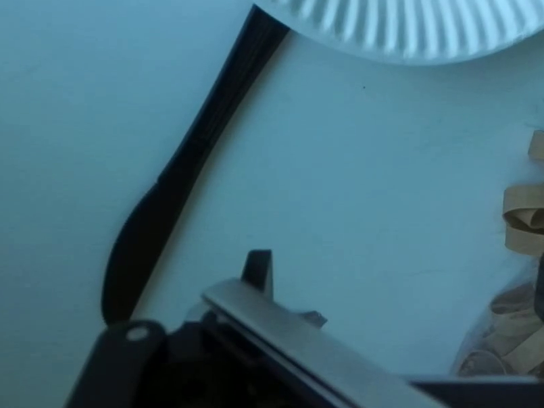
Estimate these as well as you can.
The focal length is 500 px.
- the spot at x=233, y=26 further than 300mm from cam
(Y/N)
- N.
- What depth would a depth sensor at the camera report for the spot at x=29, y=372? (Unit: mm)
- About 228mm.
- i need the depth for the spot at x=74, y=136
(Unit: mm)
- About 193mm.
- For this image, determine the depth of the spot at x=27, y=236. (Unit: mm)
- About 204mm.
